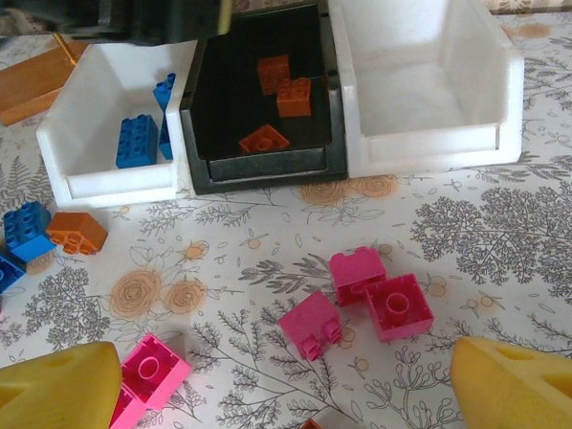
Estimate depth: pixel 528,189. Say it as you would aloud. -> Twenty-eight centimetres
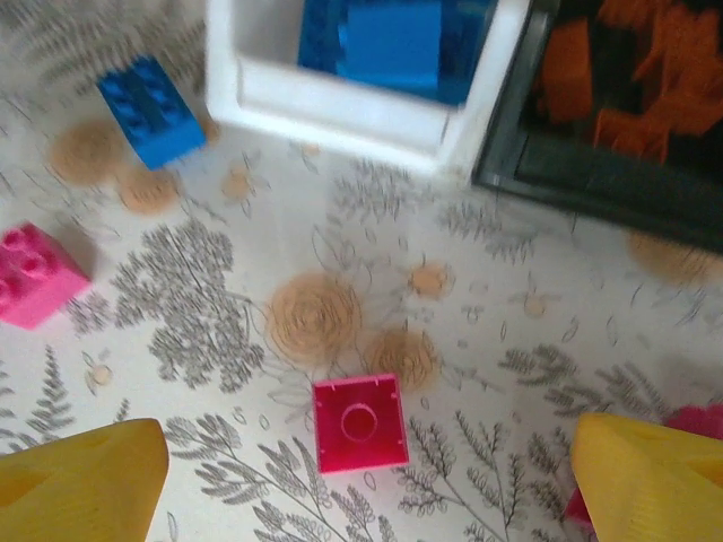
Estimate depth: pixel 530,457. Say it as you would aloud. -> Seventeen centimetres
